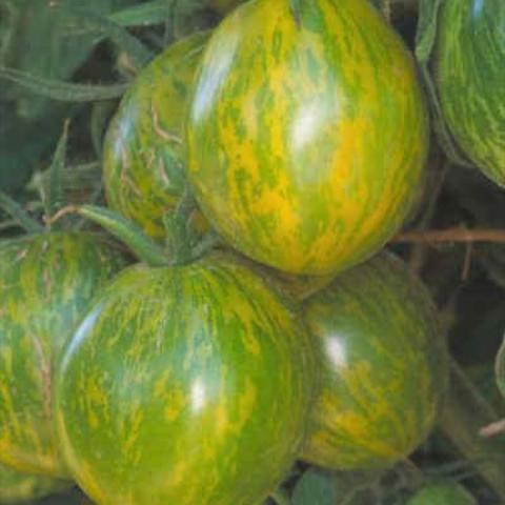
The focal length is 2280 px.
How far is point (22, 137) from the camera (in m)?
0.630
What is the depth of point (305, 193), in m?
0.467
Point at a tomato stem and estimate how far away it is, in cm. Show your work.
Pixel: (126, 234)
Edge pixels: (82, 205), (169, 263)
Size in the image = √((169 − 82)² + (263 − 205)²) = 105 px
True size ≈ 2.3 cm
Depth = focal length × true size / size in the image = 2280 × 2.3 / 105 = 49.9 cm
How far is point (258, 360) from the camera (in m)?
0.476
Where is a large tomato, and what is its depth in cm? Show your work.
Pixel: (375, 366)
Edge pixels: (364, 467), (385, 255)
Size in the image = √((385 − 364)² + (467 − 255)²) = 213 px
True size ≈ 4.9 cm
Depth = focal length × true size / size in the image = 2280 × 4.9 / 213 = 52.5 cm
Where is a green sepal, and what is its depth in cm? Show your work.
Pixel: (57, 176)
Edge pixels: (51, 215), (66, 120)
Size in the image = √((66 − 51)² + (215 − 120)²) = 96 px
True size ≈ 2.3 cm
Depth = focal length × true size / size in the image = 2280 × 2.3 / 96 = 54.6 cm
